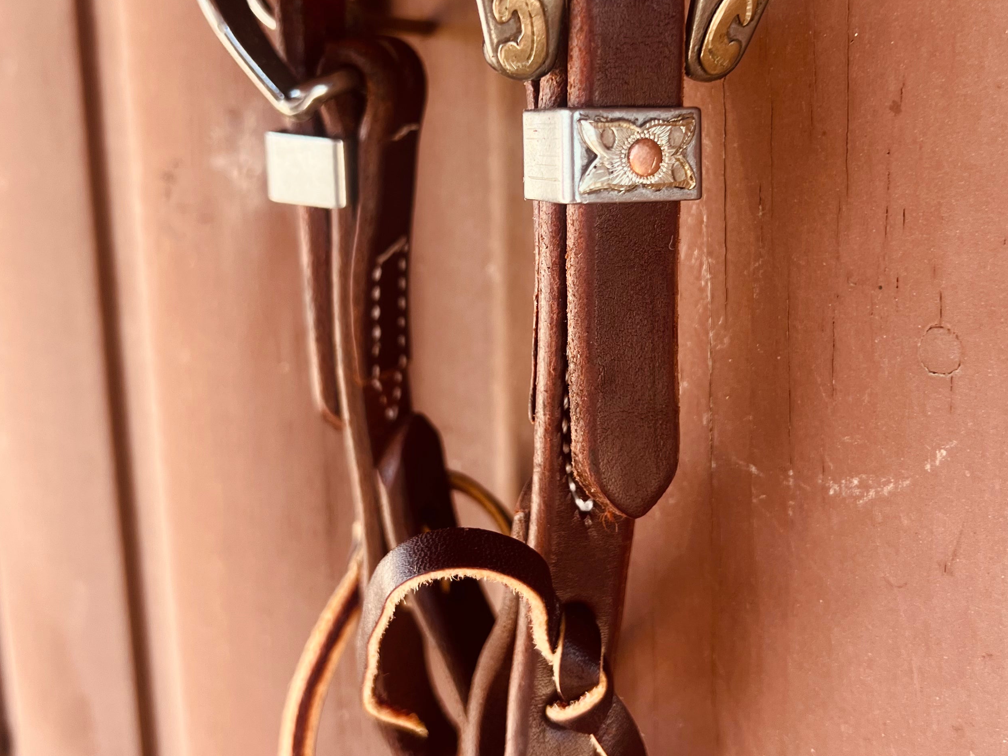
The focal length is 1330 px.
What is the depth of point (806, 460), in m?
0.229
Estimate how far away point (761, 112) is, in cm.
22.6
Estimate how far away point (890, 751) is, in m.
0.226
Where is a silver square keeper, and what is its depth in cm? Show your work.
Location: (611, 155)
Edge pixels: (525, 155), (700, 154)
Size in pixels = √((700 - 525)² + (155 - 154)²) = 175 px
True size ≈ 2.6 cm
Distance = focal length × true size / size in pixels = 1330 × 2.6 / 175 = 19.8 cm
